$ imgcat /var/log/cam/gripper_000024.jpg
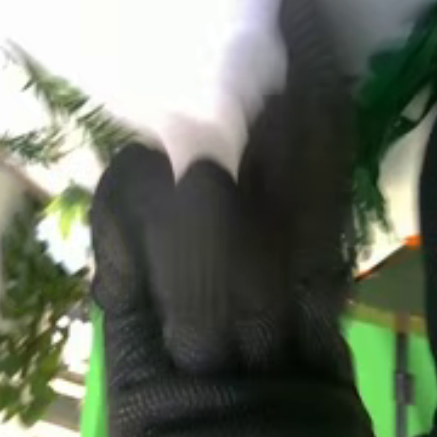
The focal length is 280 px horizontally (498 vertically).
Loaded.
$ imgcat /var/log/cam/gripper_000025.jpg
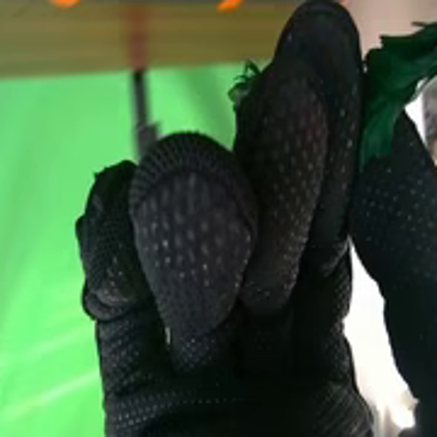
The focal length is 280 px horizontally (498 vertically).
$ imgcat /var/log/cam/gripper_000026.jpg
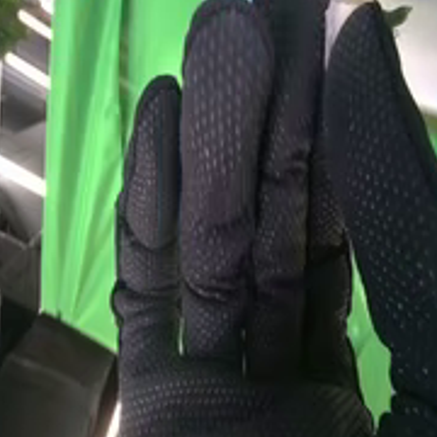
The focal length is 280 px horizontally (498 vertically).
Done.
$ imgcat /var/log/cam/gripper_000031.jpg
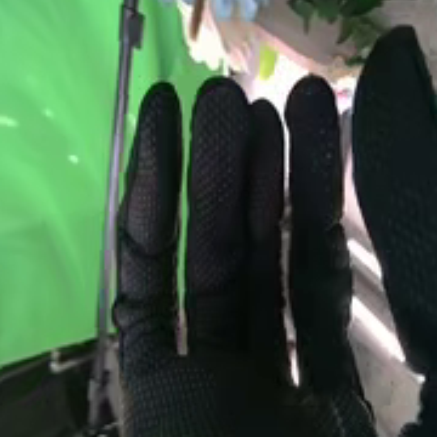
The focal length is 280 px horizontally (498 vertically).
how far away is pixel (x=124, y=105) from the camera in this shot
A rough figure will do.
0.4 m

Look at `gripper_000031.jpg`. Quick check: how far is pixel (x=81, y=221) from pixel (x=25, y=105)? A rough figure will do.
0.4 m

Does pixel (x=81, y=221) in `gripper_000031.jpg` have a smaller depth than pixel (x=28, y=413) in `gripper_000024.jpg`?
yes

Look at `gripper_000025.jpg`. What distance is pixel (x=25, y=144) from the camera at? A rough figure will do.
1.0 m

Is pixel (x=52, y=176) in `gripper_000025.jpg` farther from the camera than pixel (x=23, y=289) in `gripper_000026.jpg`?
no

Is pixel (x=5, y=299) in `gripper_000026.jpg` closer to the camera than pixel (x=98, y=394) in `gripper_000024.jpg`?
no

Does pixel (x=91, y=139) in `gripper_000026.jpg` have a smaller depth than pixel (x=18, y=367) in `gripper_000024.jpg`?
yes

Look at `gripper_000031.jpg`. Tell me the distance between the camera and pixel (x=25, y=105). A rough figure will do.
1.1 m

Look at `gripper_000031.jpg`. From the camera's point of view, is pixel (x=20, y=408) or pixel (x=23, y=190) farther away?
pixel (x=20, y=408)

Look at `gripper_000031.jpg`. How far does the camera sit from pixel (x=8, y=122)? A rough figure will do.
1.0 m

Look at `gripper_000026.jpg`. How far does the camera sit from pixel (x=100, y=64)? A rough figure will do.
1.1 m

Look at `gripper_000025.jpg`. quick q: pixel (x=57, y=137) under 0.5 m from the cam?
no

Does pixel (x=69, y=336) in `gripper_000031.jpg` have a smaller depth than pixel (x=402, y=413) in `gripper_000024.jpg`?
no

